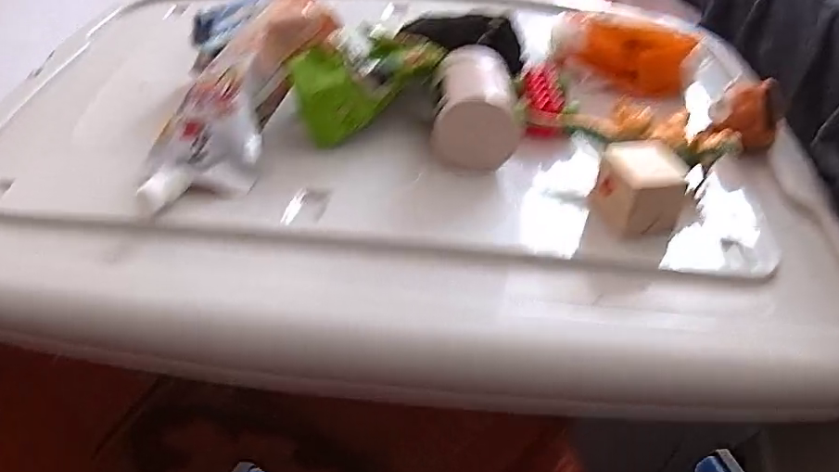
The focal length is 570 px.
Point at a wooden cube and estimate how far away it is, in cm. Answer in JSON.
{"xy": [641, 190], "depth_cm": 26.0}
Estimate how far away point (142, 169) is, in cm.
28.4
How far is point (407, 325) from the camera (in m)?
0.225
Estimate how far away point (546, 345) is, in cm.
22.7
